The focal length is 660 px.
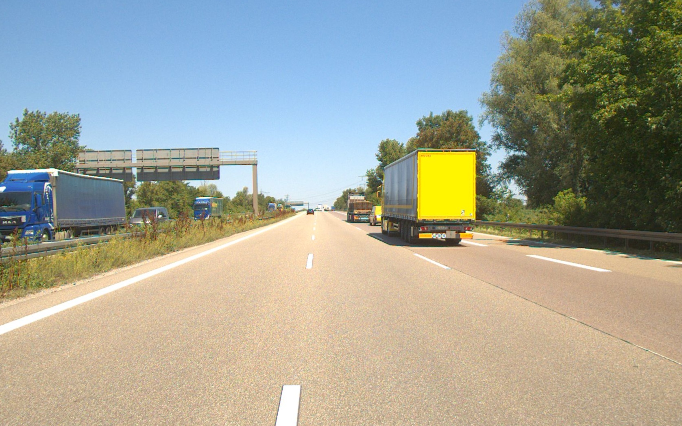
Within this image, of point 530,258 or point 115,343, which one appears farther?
point 530,258

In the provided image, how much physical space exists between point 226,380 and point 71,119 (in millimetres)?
78445

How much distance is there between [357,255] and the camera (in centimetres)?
2280

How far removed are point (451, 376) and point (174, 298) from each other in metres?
6.68

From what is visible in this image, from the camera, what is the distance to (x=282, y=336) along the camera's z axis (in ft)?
26.3

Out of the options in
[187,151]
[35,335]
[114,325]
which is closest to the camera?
[35,335]

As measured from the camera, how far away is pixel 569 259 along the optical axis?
20.8 m

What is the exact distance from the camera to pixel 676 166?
25.0 metres

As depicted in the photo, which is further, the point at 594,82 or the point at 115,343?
the point at 594,82

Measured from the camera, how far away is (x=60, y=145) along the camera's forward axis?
71.7 metres

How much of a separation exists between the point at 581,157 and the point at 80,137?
5522cm

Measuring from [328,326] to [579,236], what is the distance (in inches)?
1151

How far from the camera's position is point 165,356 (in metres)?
6.99

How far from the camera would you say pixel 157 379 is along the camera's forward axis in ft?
19.8

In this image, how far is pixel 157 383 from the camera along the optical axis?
594 cm

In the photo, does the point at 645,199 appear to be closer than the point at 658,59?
No

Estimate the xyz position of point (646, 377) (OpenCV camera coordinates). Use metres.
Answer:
(2.82, 1.45, 6.06)

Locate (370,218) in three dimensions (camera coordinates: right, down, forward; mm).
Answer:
(3468, 615, 78057)

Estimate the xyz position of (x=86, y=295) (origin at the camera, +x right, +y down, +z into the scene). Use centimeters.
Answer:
(-470, 145, 1216)

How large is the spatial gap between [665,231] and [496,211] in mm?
34424

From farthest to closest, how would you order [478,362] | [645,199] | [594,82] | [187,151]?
[187,151] > [645,199] > [594,82] > [478,362]

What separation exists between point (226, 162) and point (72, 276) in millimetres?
60463

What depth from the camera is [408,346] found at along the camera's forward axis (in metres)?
7.51
